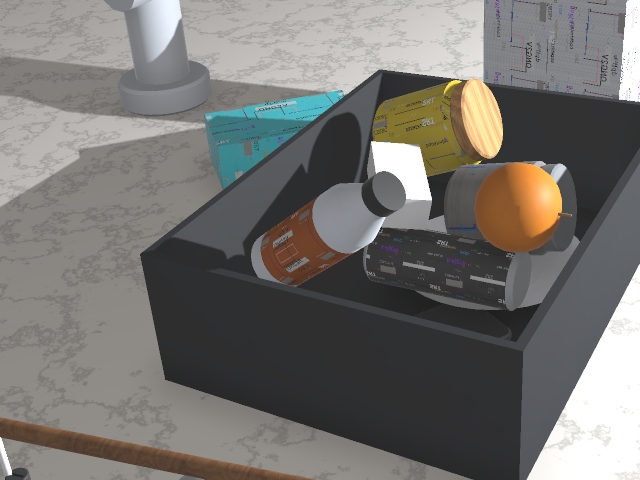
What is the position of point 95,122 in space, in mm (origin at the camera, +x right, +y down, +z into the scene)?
(-292, -153, 1281)

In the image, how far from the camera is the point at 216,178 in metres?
1.112

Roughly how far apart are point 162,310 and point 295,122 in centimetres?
38.8

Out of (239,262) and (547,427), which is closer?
(547,427)

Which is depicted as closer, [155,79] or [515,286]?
[515,286]

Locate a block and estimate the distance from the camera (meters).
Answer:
(411, 177), 0.845 meters

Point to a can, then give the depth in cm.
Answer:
[448, 266], 80.2 cm

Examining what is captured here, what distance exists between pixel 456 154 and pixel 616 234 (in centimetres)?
17.4

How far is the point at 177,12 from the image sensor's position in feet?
4.132

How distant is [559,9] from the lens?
1036 millimetres

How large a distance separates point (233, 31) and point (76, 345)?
825 millimetres

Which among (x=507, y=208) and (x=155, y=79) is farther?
(x=155, y=79)

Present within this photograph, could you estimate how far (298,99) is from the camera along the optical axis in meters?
1.144

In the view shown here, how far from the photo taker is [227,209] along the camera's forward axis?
82.0 centimetres

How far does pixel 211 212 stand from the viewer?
31.51 inches

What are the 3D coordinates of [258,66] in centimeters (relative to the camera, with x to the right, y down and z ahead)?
(-8.8, -24.9, 141.3)

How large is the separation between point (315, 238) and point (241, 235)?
0.452 ft

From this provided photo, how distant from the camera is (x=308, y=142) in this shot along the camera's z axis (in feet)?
3.009

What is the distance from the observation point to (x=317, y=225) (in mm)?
719
